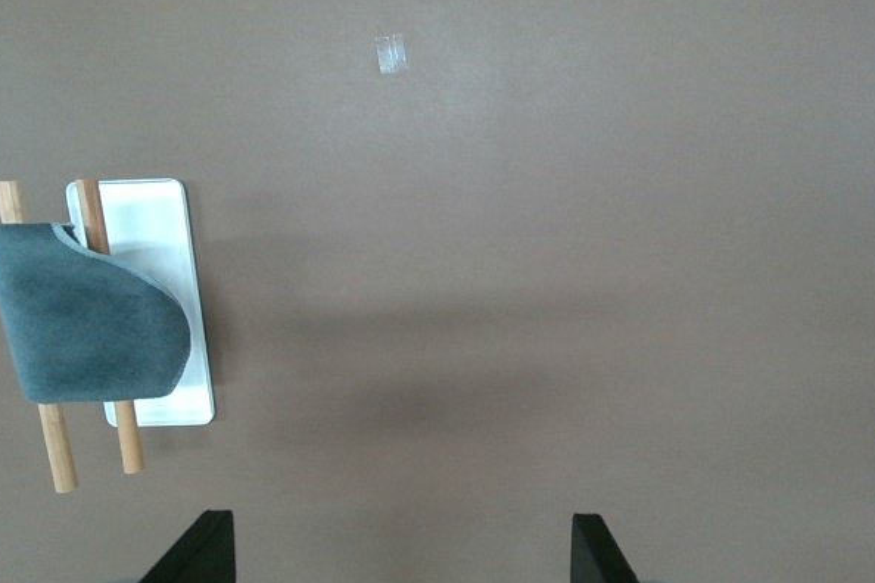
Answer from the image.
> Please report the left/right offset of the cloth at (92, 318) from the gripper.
25.9 centimeters to the left
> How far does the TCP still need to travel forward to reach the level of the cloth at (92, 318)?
27.3 centimeters
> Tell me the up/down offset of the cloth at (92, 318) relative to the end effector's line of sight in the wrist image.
3.0 centimeters up
